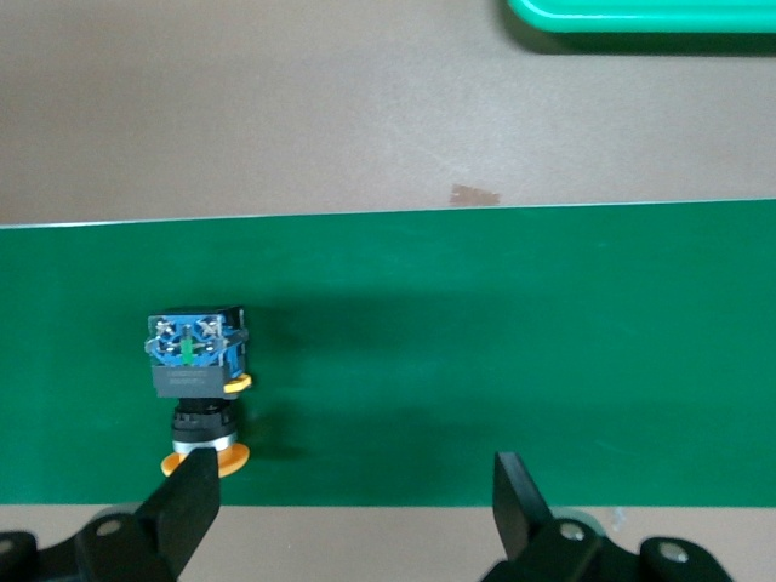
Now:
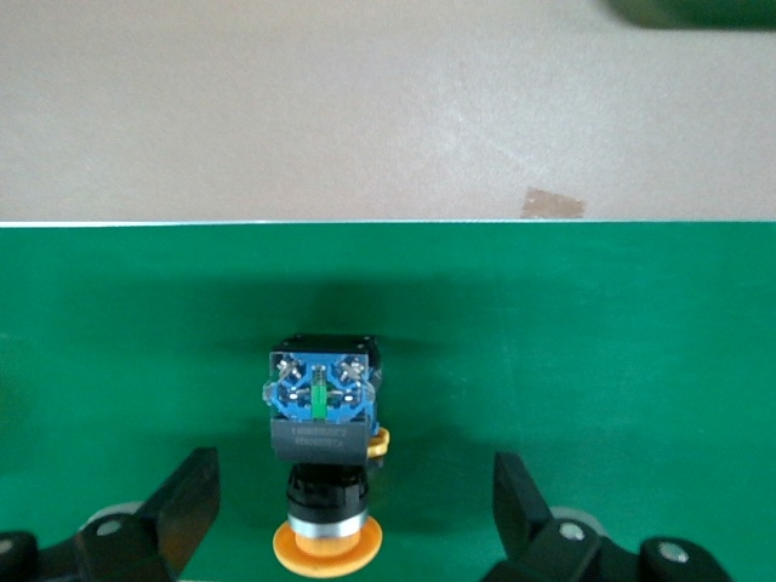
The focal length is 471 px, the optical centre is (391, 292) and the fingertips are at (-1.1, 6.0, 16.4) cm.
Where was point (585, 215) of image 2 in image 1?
[499, 204]
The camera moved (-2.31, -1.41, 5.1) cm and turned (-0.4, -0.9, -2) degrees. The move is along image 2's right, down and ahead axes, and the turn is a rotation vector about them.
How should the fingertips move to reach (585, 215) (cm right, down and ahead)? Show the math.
Same point in image 1: (499, 204)
Lens distortion: small
Corrected for the turn = (499, 204) rotated by (0.4, 0.9, 2) degrees = (510, 204)
Shift in x = 510 − 585 = -75 px
Pixels from centre = 510 − 391 = 119 px
Depth = (focal length × move right − pixels from centre × move ahead) / shift = (471 × (-2.31) − 119 × 5.1) / (-75) = (-1088.01 − 606.9) / (-75) = -1694.91 / (-75) = 22.6 cm
Right of the camera = (x − centre x) × depth / focal length = (585 − 391) × 22.6 / 471 = 9.3 cm
Down from the camera = (y − centre y) × depth / focal length = (215 − 292) × 22.6 / 471 = -3.7 cm
From the fingertips = (right, down, depth) − fingertips = (9.3, -3.7, 22.6) − (-1.1, 6.0, 16.4) = (10.4, -9.7, 6.2) cm
Between the fingers? no
